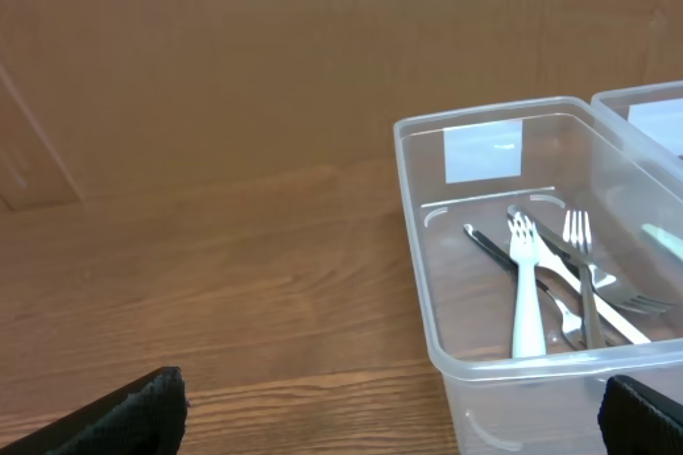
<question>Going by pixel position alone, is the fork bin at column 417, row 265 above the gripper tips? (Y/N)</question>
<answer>Y</answer>
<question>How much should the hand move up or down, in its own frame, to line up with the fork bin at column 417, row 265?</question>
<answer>down: 4.5 cm</answer>
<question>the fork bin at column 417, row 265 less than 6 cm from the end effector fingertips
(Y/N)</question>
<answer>N</answer>
